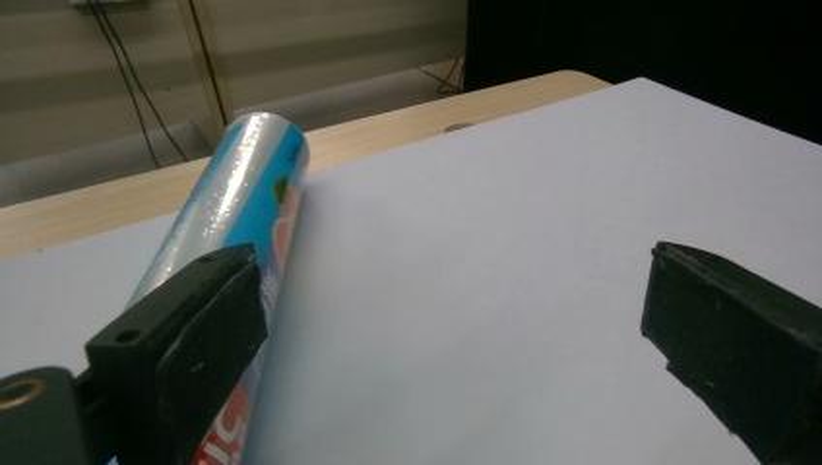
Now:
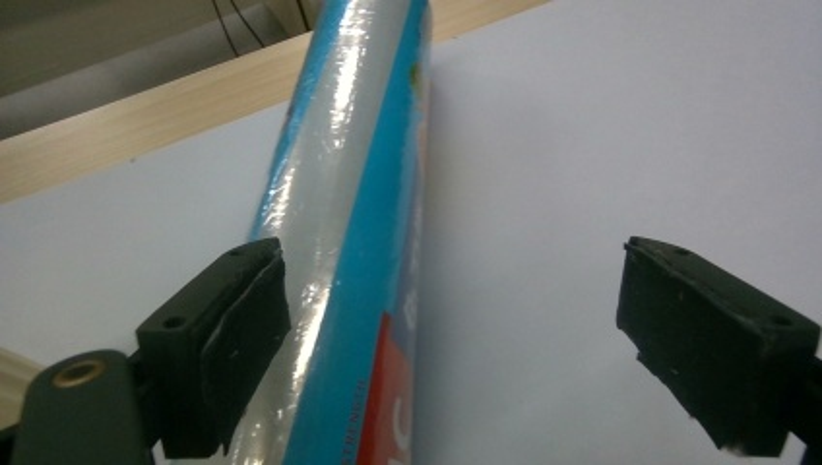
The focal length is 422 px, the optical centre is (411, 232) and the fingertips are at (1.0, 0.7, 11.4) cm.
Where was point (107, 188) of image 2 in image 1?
[9, 274]
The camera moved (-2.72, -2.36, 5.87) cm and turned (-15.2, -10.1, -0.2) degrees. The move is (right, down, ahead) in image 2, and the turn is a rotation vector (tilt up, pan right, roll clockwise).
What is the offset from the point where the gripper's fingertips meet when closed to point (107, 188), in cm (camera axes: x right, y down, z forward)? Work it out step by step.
In image 1: (9, 274)
Lens distortion: small
With the camera's turn undone = (9, 274) rotated by (15.2, 10.1, 0.2) degrees = (129, 162)
Shift in y = 162 - 188 = -26 px
Pixels from centre = 162 - 232 = -70 px
Depth = (focal length × move down - pixels from centre × move ahead) / shift = (422 × (-2.36) - (-70) × 5.87) / (-26) = (-995.92 - (-410.9)) / (-26) = -585.02 / (-26) = 22.5 cm
Right of the camera ≈ -16.4 cm
Down from the camera ≈ -2.4 cm
From the fingertips = (right, down, depth) - fingertips = (-16.4, -2.4, 22.5) - (1.0, 0.7, 11.4) = (-17.4, -3.1, 11.1) cm
Between the fingers? no
